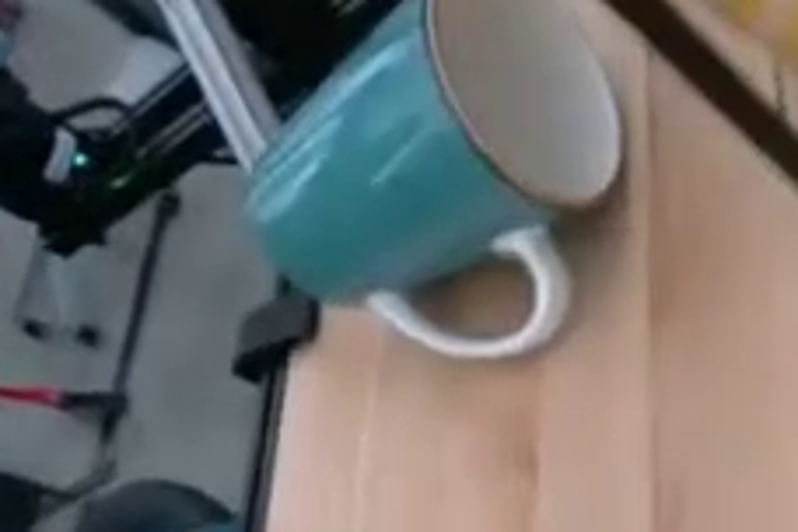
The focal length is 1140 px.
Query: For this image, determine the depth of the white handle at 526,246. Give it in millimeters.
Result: 385 mm
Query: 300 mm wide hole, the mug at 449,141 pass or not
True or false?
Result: true
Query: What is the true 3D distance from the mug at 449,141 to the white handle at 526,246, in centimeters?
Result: 4.8 cm
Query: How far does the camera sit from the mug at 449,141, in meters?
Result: 0.358 m
